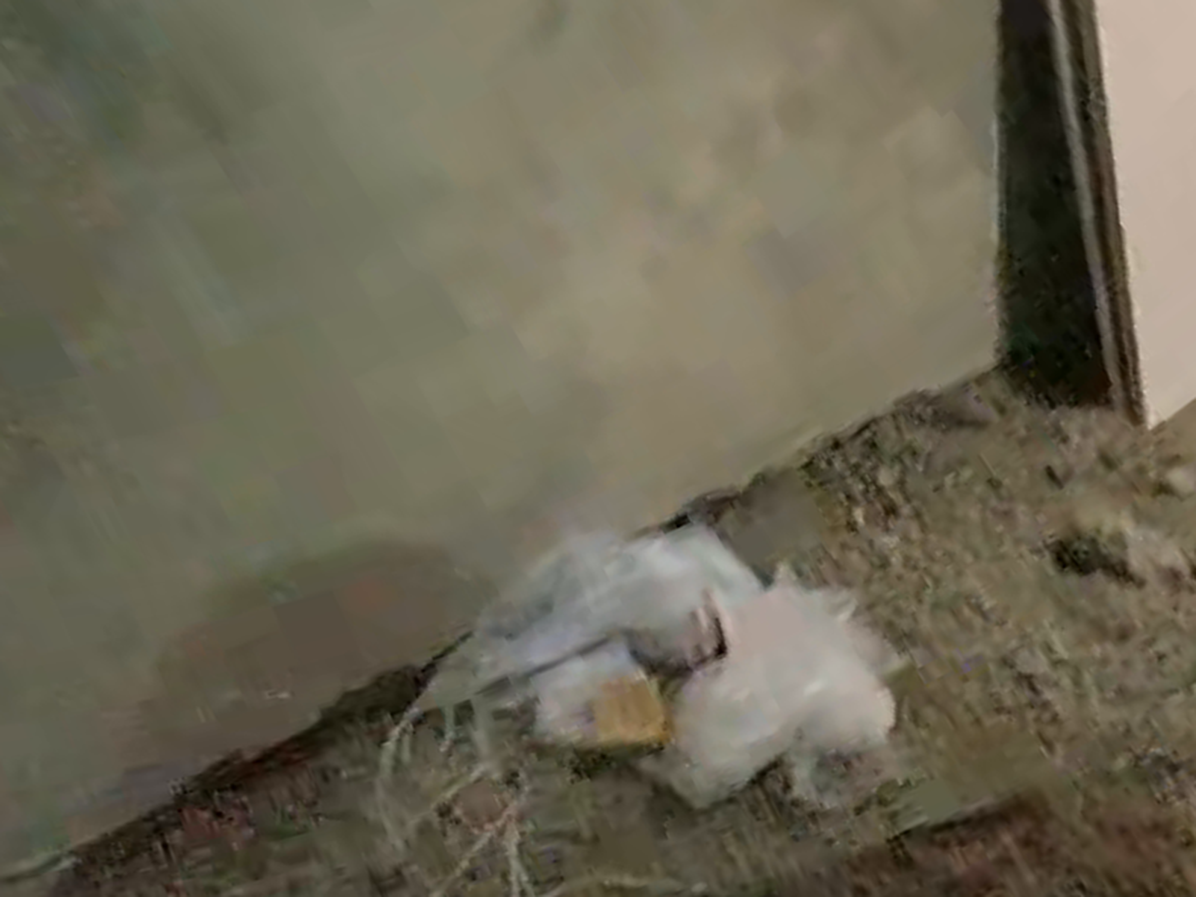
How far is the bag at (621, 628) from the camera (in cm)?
69.5
